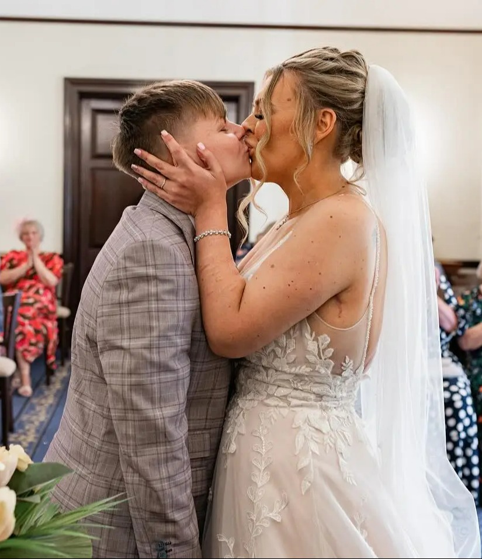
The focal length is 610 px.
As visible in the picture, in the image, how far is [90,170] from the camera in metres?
4.44

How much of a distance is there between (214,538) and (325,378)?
382 millimetres

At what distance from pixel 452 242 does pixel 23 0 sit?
2256mm

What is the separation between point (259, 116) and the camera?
130 cm

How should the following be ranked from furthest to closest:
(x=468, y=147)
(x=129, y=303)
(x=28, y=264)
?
(x=28, y=264) > (x=468, y=147) > (x=129, y=303)

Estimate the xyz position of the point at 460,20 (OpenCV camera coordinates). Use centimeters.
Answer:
(78, -92, 216)

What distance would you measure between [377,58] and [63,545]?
333 cm

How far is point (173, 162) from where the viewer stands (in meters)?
1.20

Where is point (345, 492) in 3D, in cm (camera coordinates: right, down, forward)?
(19, 40, 113)

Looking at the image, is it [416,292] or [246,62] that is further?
[246,62]

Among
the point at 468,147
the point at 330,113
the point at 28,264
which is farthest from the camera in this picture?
the point at 28,264

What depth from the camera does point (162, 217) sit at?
3.75 feet

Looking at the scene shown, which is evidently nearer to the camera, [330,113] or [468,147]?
[330,113]

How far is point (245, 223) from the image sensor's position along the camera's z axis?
57.9 inches

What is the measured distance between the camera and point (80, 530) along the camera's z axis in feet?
3.03

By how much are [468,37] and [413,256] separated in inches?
46.7

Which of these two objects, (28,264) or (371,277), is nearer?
(371,277)

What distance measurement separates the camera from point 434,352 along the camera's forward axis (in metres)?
1.38

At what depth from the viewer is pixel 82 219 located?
4.41 m

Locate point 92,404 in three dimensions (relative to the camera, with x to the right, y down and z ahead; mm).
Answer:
(-279, 235, 1137)

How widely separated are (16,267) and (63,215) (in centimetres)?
54

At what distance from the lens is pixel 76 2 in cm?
321

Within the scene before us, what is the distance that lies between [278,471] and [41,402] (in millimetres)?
3166
